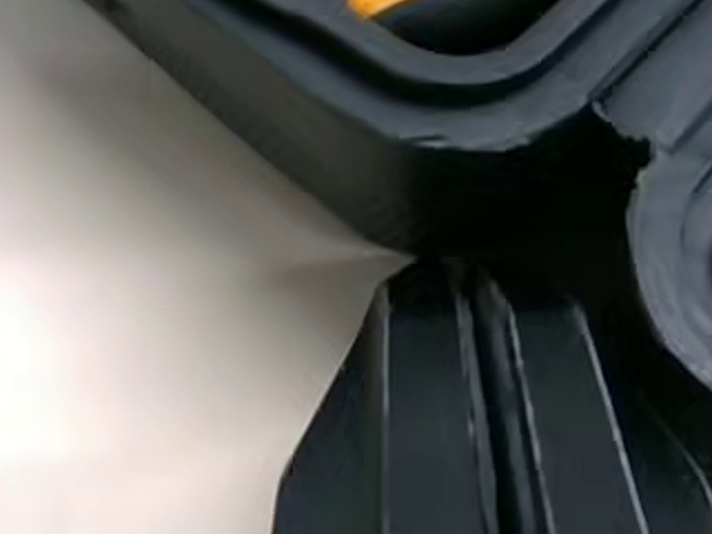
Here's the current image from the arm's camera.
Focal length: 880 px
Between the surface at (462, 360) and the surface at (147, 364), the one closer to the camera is the surface at (462, 360).
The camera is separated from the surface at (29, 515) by 0.10 meters.
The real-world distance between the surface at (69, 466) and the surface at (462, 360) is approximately 0.05 meters.
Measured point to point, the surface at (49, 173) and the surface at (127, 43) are 0.02 meters apart.
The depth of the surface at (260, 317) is 0.10 meters.
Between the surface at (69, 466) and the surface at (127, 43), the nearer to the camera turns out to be the surface at (69, 466).
